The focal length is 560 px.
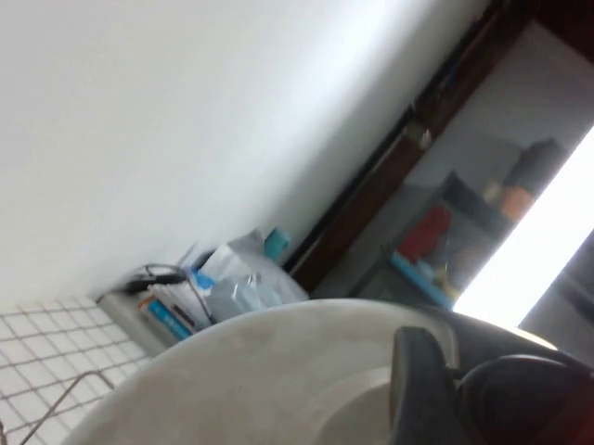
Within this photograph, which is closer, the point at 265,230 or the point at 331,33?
the point at 331,33

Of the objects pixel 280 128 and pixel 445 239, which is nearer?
pixel 280 128

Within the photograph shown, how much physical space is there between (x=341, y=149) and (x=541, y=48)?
151.1cm

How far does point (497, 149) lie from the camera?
110.36 inches

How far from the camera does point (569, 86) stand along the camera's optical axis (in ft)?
9.093

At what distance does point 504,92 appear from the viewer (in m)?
2.842

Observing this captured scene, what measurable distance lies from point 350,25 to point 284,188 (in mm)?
615

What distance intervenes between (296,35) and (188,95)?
258 mm

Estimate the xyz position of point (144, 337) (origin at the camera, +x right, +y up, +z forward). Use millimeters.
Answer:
(-266, -192, 1003)

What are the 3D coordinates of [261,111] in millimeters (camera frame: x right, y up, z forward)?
(-60, 219, 1034)

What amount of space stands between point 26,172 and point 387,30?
3.363 feet

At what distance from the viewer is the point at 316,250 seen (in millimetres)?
2789

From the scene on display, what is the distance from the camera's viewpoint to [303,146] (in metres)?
1.486

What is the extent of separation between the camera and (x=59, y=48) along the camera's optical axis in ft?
1.655

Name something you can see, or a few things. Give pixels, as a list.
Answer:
- lid [279, 380]

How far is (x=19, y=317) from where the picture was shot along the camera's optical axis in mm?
796

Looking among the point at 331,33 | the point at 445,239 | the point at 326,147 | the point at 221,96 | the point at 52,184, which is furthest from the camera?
the point at 445,239

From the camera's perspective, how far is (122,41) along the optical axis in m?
0.567
